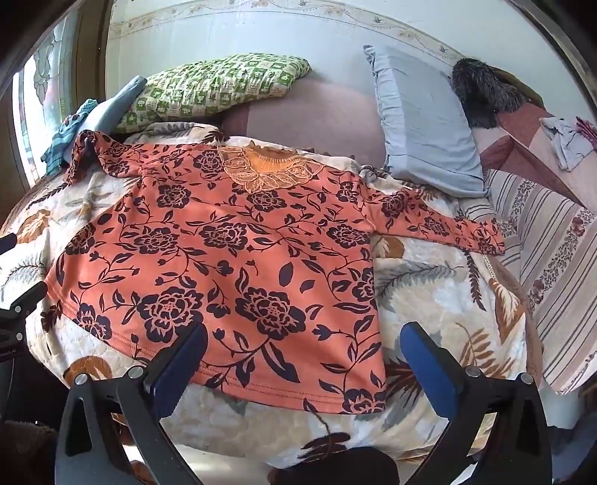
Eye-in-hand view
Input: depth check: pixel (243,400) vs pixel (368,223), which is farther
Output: pixel (368,223)
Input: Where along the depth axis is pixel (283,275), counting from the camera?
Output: around 12.1 inches
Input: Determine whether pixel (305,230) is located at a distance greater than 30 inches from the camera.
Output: no
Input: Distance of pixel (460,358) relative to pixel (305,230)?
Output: around 13.9 inches
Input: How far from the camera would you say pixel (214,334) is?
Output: around 8.6 inches
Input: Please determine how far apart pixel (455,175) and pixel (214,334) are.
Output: around 28.8 inches
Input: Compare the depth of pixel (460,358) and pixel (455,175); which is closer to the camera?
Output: pixel (460,358)
